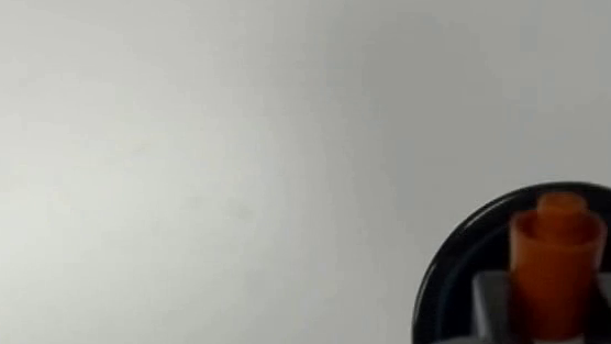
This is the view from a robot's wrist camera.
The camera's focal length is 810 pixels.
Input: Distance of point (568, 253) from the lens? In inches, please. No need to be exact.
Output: 6 inches
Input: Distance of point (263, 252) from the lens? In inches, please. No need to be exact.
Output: 15 inches
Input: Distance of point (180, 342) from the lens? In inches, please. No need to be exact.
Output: 14 inches
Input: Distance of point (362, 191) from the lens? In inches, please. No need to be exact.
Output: 14 inches
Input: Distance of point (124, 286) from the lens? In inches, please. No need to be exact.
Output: 15 inches
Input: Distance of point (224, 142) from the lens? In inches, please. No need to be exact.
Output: 15 inches
